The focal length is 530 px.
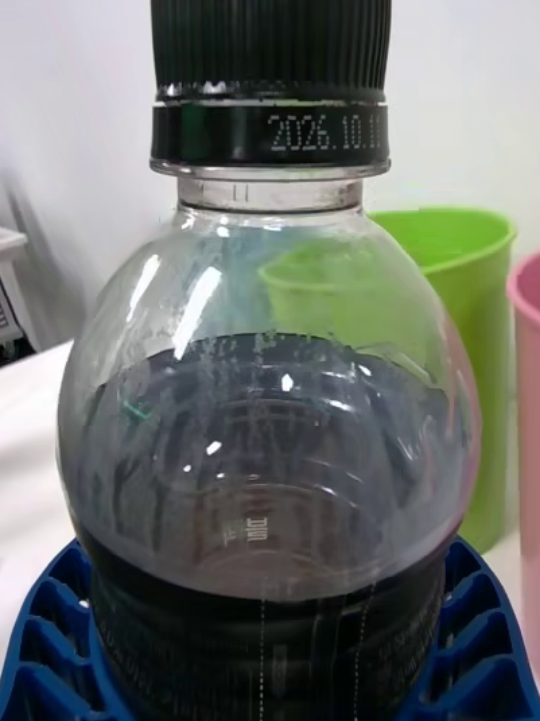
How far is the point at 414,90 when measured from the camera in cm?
50.2

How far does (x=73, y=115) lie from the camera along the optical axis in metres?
1.200

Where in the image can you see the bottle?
(270,449)

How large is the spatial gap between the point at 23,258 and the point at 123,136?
1463mm

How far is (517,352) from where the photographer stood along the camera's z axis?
0.767 ft

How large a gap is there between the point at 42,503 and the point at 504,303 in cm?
45.6

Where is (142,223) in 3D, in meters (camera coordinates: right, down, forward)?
(-0.279, -0.301, 1.143)

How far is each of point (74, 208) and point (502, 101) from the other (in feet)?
4.211

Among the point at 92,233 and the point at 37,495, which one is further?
the point at 92,233

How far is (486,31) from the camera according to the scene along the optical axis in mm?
428

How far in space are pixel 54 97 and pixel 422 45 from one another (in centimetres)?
107.5

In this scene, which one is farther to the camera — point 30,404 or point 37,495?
point 30,404

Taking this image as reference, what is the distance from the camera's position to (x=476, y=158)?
48.3 centimetres

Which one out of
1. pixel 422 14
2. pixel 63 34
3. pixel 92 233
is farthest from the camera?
pixel 92 233

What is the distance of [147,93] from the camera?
90.2 centimetres

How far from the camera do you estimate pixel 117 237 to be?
1291 mm

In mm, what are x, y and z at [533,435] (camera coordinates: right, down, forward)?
(116, 33, 233)

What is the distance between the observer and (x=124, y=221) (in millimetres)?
1217
